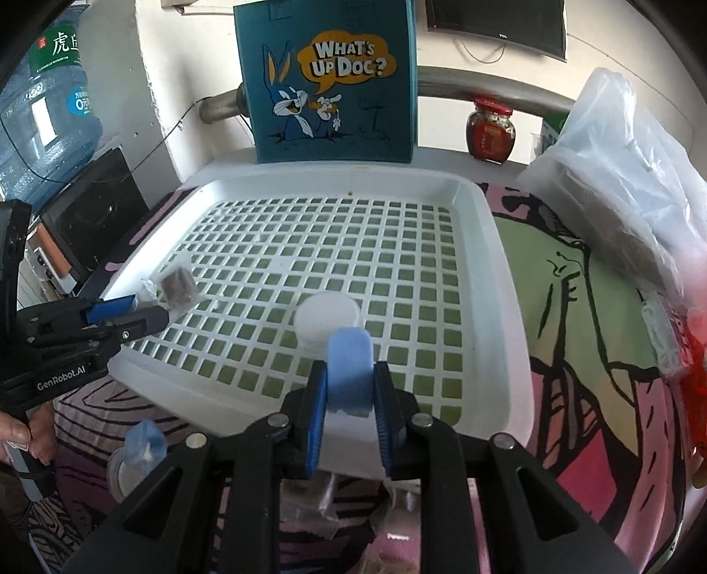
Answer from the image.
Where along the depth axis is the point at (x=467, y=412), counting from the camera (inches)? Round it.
About 5 in from the camera.

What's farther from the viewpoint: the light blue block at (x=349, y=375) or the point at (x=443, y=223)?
Farther: the point at (x=443, y=223)

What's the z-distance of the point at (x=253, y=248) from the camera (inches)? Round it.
Around 9 in.

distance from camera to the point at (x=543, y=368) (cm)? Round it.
Looks like 14 cm.

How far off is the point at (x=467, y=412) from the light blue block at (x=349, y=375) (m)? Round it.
Straight line: 0.07 m.

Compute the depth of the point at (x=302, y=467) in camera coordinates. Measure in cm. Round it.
About 6 cm from the camera.

